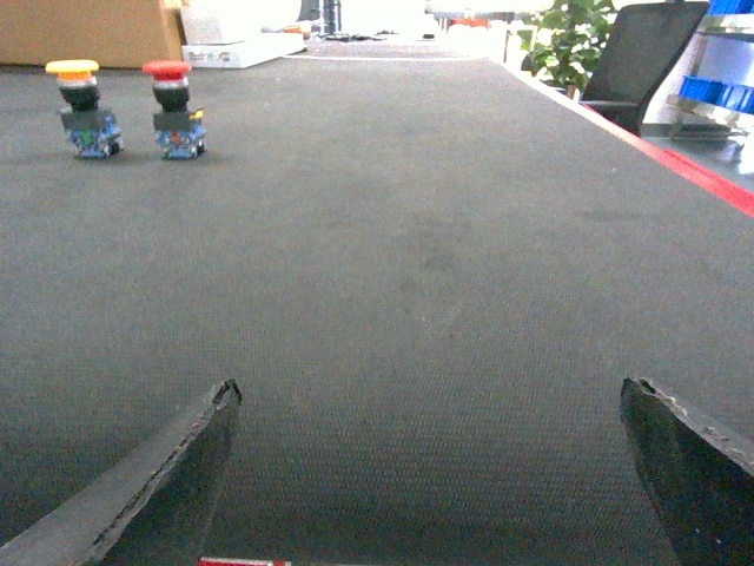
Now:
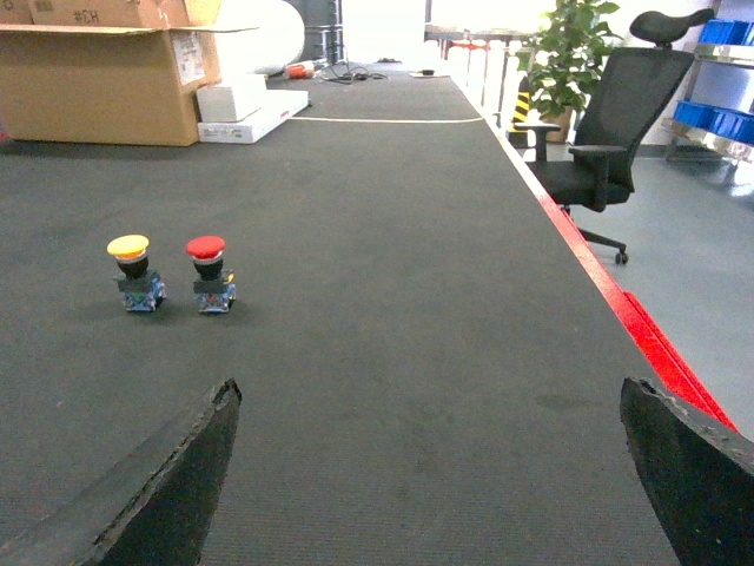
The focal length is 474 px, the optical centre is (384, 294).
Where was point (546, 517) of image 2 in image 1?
[604, 300]
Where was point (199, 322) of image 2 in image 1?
[161, 164]
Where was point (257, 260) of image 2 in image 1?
[236, 129]
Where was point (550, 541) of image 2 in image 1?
[615, 320]
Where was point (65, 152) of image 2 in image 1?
[35, 72]
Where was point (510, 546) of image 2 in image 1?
[560, 324]
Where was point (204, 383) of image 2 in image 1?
[157, 202]
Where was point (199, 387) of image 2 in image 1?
[151, 204]
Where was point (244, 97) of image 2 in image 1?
[232, 20]
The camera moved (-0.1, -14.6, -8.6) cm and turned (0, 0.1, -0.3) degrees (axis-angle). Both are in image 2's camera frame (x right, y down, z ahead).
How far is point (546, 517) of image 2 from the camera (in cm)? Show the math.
Match in image 1: (604, 300)
Lens distortion: small
Without the rotation = (604, 300) rotated by (0, -0.1, 0.3) degrees = (603, 301)
Shift in y = 301 - 517 = -216 px
Pixels from centre = 301 - 294 = 7 px
Depth = (focal length * move down - pixels from centre * move ahead) / shift = (474 * (-14.6) - 7 * (-8.6)) / (-216) = (-6920.4 - (-60.2)) / (-216) = -6860.2 / (-216) = 31.8 cm
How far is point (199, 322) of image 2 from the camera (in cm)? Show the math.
Match in image 1: (161, 164)
Lens distortion: small
Without the rotation = (161, 164) rotated by (0, -0.1, 0.3) degrees = (161, 163)
Shift in y = 163 - 322 = -159 px
Pixels from centre = 163 - 294 = -131 px
Depth = (focal length * move down - pixels from centre * move ahead) / shift = (474 * (-14.6) - (-131) * (-8.6)) / (-159) = (-6920.4 - 1126.6) / (-159) = -8047 / (-159) = 50.6 cm
